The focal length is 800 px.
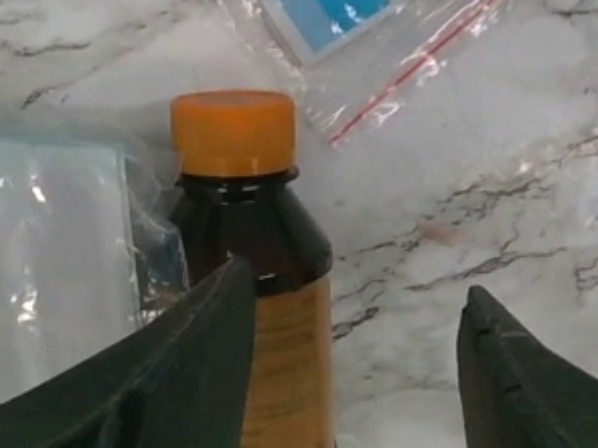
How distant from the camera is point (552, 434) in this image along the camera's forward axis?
0.077 metres

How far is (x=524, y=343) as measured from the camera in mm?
108

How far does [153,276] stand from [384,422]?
0.313ft

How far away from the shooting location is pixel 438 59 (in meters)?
0.209

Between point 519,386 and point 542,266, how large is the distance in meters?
0.143

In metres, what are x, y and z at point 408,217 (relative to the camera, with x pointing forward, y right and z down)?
(0.221, 0.031, -0.002)

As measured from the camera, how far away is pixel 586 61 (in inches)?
8.34

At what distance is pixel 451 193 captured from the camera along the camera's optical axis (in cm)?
22.0

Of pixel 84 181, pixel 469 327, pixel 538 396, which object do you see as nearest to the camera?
pixel 538 396

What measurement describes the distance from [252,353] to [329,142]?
0.213ft

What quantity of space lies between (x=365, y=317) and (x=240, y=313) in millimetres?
82

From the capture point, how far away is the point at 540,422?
81 mm

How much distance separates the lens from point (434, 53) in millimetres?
208

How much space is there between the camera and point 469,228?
0.732 feet

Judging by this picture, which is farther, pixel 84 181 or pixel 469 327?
pixel 84 181

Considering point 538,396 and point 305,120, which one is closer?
point 538,396

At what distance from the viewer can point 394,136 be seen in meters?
0.214

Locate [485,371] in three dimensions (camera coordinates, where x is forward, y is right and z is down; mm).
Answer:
(104, 25, 20)

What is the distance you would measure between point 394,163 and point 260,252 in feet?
0.187

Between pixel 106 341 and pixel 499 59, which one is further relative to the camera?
pixel 499 59

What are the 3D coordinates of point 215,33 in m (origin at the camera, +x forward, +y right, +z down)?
(0.204, -0.021, -0.049)

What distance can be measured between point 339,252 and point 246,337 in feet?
0.214

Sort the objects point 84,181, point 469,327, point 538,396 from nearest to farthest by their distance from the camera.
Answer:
1. point 538,396
2. point 469,327
3. point 84,181
